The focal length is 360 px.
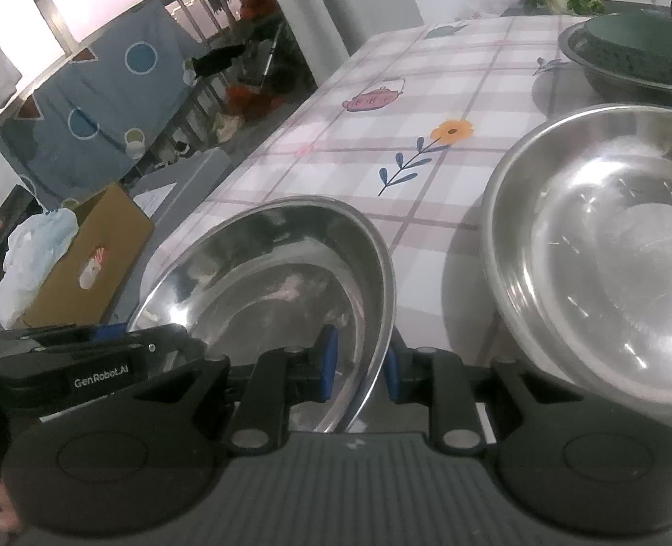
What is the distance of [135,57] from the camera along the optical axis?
1684 mm

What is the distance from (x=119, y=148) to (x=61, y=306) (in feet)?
6.061

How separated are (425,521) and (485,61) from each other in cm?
41.7

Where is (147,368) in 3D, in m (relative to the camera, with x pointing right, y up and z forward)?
(-0.106, -0.054, 0.177)

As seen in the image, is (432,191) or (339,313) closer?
(339,313)

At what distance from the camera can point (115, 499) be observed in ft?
0.123

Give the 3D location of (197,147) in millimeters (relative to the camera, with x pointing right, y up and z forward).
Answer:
(-906, 796, 2109)

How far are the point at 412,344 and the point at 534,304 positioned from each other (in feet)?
0.201

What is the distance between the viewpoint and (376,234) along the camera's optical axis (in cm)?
16.8

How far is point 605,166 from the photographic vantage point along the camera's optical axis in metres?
0.162

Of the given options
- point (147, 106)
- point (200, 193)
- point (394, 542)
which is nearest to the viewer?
point (394, 542)

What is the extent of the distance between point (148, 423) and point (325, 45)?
5.626 feet

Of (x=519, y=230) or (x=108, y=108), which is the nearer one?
(x=519, y=230)

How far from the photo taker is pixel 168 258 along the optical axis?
32.8 centimetres

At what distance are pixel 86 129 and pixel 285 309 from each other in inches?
86.89

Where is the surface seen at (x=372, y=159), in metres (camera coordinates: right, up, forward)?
(0.029, 0.093, 0.284)

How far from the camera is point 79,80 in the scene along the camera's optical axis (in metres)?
1.491

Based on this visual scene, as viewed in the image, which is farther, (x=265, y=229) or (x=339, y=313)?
(x=265, y=229)

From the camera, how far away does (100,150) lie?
173.7cm

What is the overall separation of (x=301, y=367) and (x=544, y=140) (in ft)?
0.585

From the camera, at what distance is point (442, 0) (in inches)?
56.92

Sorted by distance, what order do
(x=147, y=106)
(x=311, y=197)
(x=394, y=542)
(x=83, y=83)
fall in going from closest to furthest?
(x=394, y=542) < (x=311, y=197) < (x=83, y=83) < (x=147, y=106)

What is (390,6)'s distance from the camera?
136.5cm
